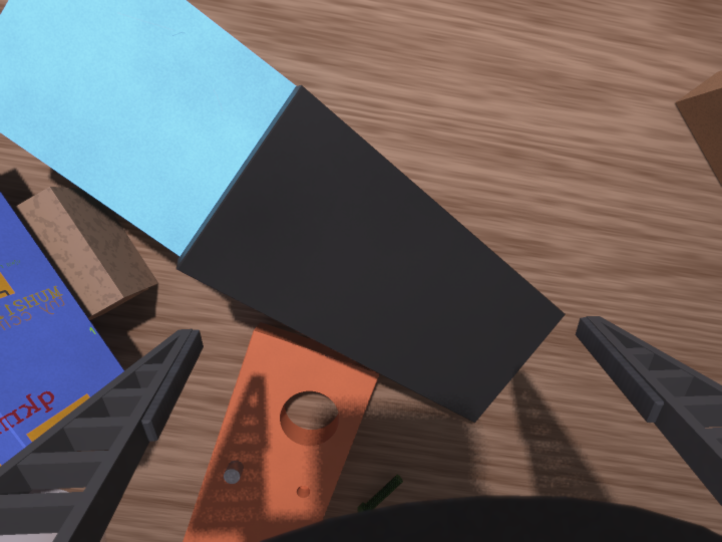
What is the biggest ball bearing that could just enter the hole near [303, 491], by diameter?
0.7 centimeters
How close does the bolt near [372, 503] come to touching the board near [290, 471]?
1.8 centimeters
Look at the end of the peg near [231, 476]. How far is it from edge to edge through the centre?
0.8 centimeters
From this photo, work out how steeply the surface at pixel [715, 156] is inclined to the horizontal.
90 deg
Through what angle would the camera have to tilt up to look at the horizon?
81 deg
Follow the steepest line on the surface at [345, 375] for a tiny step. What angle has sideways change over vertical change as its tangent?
90 deg
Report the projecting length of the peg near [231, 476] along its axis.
0.7 centimeters
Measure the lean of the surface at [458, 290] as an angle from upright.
69 deg
